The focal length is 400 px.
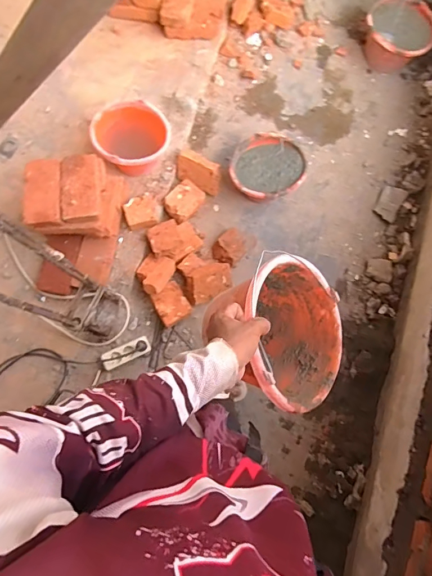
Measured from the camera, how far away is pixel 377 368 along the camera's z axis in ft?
4.56

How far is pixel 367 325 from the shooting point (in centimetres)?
143.4

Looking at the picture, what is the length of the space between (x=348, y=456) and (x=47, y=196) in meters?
1.27

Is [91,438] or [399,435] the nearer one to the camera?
[91,438]

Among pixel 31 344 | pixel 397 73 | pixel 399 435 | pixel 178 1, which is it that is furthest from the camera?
pixel 397 73

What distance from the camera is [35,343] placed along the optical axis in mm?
1350

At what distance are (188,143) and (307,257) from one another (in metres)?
0.65

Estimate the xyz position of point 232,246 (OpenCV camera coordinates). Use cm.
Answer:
(5.9, -14.9, 142.7)

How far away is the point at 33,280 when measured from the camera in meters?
1.41

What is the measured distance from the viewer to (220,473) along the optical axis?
39.9cm

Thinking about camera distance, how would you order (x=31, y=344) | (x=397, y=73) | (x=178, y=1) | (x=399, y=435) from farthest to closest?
1. (x=397, y=73)
2. (x=178, y=1)
3. (x=31, y=344)
4. (x=399, y=435)

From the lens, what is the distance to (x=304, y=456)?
136.9 cm

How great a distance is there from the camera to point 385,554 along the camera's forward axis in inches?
41.49

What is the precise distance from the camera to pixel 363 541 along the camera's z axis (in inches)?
47.51

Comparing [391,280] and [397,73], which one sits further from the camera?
[397,73]

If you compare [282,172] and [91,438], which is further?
[282,172]

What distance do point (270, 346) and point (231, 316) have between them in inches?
10.82

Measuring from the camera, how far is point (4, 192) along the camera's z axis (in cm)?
151.6

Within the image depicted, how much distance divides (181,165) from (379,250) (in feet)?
2.62

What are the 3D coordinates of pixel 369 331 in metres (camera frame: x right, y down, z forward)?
(0.545, 0.153, 1.428)

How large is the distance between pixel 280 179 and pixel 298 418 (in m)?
0.83

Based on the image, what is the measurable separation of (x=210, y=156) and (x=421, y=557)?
4.599 ft

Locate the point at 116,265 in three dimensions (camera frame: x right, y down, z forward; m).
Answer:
(-0.347, -0.079, 1.398)
